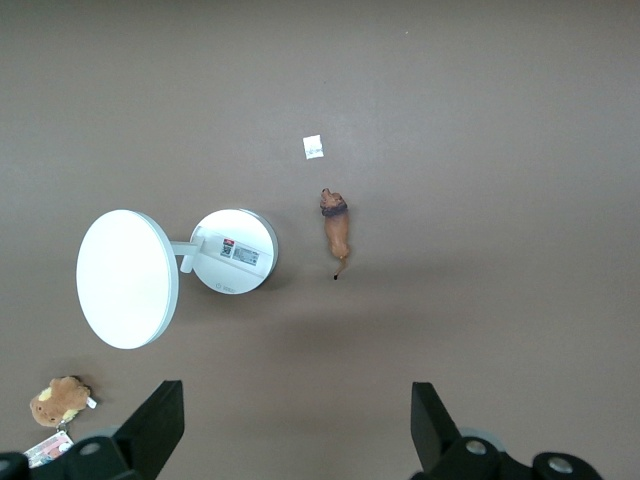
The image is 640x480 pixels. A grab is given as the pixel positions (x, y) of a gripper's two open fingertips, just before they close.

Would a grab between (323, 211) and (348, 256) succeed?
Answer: No

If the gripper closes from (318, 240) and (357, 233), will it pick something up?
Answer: Yes

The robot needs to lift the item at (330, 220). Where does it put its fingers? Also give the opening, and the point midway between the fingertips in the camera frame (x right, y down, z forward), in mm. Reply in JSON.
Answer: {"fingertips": [[314, 231], [352, 190]], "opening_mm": 72, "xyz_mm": [13, -42, 499]}

